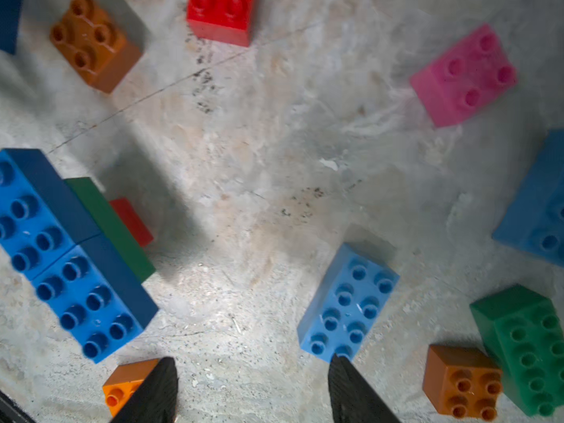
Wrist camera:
> Which is farther from the gripper's fingertips, the small light blue brick @ [357, 284] or the green brick @ [516, 318]?
the green brick
> To bring the small light blue brick @ [357, 284] to the pink brick @ [471, 75], should the robot move it toward the left or the right side of the image?
right
> For reaching the green brick @ [516, 318], does the pink brick @ [471, 75] go up or down in the picture?
down
> Does pushing the gripper 3.8 cm ahead make its fingertips undershoot the pink brick @ [471, 75]? Return a boolean.
true
